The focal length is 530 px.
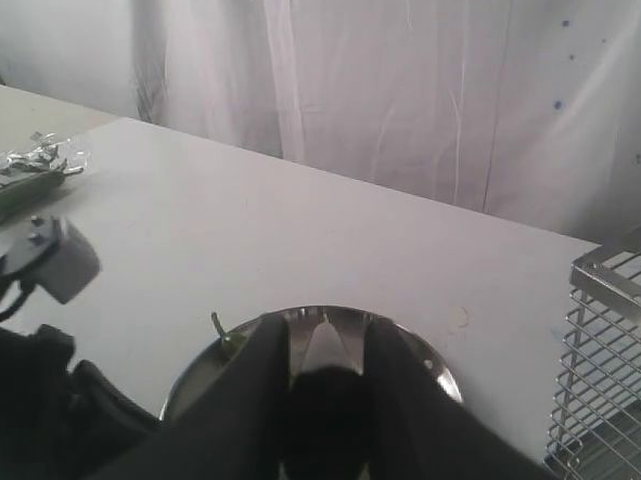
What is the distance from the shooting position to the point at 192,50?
1.08m

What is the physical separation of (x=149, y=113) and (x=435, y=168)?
75.9 cm

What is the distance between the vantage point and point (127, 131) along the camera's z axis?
125.5 centimetres

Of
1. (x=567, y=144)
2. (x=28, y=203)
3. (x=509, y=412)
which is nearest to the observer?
(x=509, y=412)

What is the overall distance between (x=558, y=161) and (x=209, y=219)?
0.53m

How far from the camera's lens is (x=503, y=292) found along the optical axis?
0.65 meters

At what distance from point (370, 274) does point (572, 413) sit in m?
0.32

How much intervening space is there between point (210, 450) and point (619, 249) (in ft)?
1.05

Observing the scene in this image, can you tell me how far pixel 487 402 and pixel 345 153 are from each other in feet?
1.94

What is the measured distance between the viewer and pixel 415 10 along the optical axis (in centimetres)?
76.2

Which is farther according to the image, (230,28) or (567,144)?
(230,28)

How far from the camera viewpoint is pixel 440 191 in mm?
917

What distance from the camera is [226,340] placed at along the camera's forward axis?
573 millimetres

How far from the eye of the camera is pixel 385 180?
3.211 ft

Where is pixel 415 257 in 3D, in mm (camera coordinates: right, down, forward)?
(129, 23, 723)

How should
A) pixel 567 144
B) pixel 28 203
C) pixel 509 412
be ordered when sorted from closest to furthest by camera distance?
pixel 509 412 → pixel 567 144 → pixel 28 203

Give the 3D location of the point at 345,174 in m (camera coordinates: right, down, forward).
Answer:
(0.049, -0.127, 1.032)

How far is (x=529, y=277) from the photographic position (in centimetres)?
66.7

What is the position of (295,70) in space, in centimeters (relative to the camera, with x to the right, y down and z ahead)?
(-4.5, -30.7, 95.8)

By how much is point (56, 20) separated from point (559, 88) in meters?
1.20

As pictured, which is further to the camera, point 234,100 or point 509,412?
point 234,100

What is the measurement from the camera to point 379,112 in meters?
0.90
